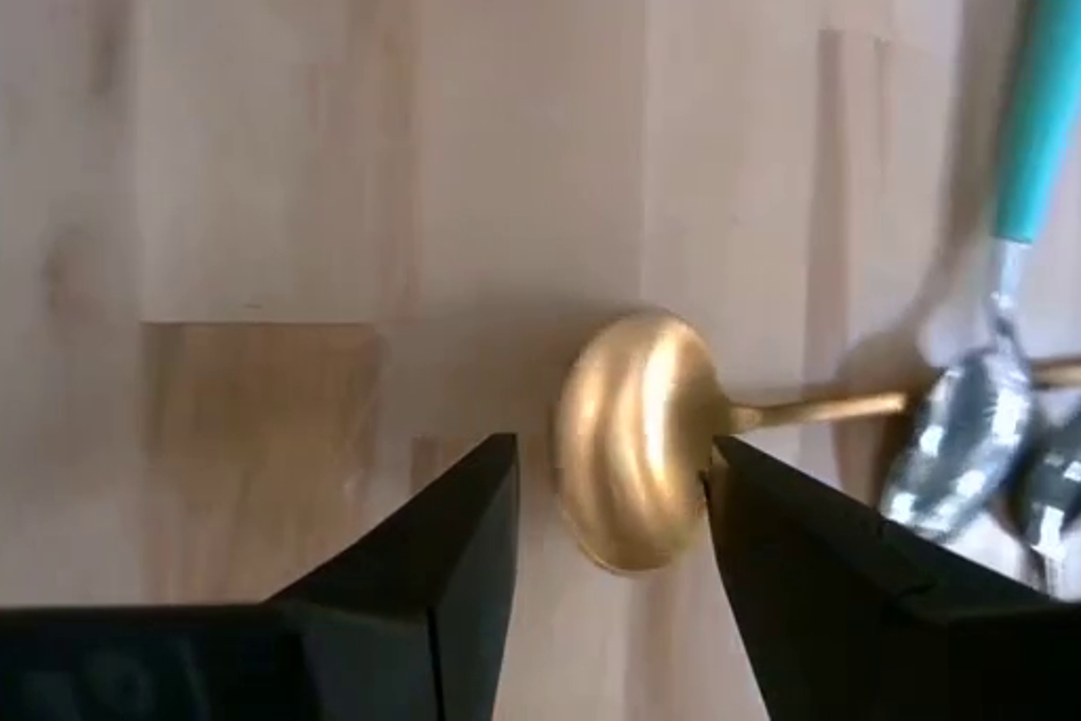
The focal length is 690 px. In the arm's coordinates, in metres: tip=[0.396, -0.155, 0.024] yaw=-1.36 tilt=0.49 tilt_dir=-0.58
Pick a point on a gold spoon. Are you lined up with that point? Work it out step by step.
Gold spoon: at (633, 469)
Going straight down, the gripper lands at: (594, 444)
Gap right in the picture ≈ 0.007 m
Gap up in the picture ≈ -0.005 m
Picture right, in the arm's axes = (cos(yaw), sin(yaw)) = (cos(-1.36), sin(-1.36)) = (0.209, -0.978)
Picture up, in the arm's axes = (-sin(yaw), cos(yaw)) = (0.978, 0.209)
Move = gap right × picture right + gap up × picture up = 0.007 × (0.209, -0.978) + (-0.005) × (0.978, 0.209) = (-0.003, -0.008) m
Target = tip + move = (0.396, -0.155) + (-0.003, -0.008) = (0.393, -0.163) m
Distance to move = √((-0.003)² + (-0.008)²) = 0.009 m
Lined up (within 0.02 m)? 0.009 < 0.02, so yes
